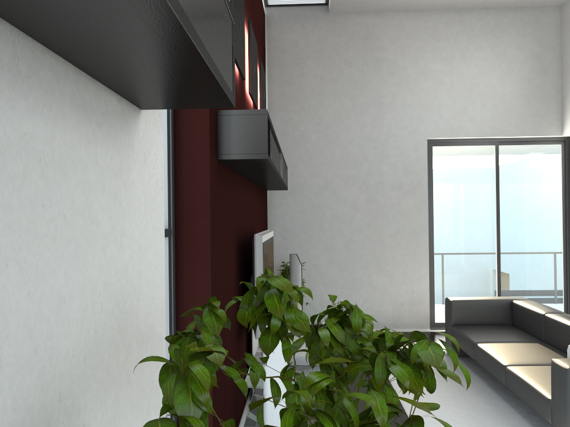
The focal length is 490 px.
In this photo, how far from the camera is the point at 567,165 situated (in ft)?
22.7

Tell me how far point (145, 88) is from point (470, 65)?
257 inches

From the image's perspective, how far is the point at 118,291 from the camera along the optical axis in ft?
4.53

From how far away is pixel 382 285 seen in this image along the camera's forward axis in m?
6.91

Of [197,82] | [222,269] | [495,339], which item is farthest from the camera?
[495,339]

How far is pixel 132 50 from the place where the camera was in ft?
3.38

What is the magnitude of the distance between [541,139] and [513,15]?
70.0 inches

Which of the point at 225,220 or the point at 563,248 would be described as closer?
the point at 225,220

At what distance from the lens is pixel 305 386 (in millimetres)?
780

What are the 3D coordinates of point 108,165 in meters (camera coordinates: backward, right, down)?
(-1.32, -0.47, -0.13)

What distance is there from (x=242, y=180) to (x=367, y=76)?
139 inches

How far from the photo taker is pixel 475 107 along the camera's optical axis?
6.88m

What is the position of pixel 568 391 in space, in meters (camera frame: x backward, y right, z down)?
(-3.10, 1.78, 1.12)

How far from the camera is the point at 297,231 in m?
6.97

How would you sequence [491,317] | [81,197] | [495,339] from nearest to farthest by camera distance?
[81,197] → [495,339] → [491,317]

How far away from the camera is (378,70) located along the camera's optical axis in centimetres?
693

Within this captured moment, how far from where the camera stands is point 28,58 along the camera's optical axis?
0.94 metres

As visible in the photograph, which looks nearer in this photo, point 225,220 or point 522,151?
point 225,220

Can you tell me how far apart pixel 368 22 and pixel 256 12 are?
2.02m

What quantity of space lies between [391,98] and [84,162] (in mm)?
6258

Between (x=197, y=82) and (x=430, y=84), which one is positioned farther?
(x=430, y=84)

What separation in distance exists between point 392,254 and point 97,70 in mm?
6136

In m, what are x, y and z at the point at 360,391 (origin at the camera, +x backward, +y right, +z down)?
(-4.57, 0.70, 1.65)
